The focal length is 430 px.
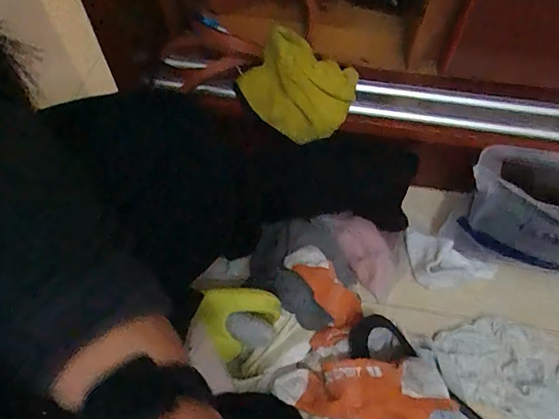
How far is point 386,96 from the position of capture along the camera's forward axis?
0.55 m

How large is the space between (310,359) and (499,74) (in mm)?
422

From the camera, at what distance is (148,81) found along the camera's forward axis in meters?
0.55

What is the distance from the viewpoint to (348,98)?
1.741 ft

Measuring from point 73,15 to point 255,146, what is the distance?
0.25 meters

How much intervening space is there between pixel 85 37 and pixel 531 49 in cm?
51.5

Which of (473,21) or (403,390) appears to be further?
(473,21)

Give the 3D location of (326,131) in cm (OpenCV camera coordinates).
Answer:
(5.8, -9.6, 52.9)

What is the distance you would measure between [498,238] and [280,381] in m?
0.29

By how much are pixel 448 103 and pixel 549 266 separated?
22.6 cm

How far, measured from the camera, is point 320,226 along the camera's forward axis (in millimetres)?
541

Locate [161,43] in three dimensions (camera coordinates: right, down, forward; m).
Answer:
(-0.154, -0.217, 0.561)

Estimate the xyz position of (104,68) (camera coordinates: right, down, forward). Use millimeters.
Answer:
(-211, -170, 518)

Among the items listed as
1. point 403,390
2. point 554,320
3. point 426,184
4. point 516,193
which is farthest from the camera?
point 426,184

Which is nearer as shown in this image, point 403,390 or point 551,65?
point 403,390

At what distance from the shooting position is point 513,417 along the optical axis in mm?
437

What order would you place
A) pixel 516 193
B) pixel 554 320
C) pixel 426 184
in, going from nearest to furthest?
pixel 516 193, pixel 554 320, pixel 426 184

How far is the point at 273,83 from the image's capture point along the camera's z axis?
1.738 ft

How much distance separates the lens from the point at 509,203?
463 millimetres

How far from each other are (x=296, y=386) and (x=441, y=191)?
0.34 meters

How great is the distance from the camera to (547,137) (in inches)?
20.13

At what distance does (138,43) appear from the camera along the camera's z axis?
0.53 meters
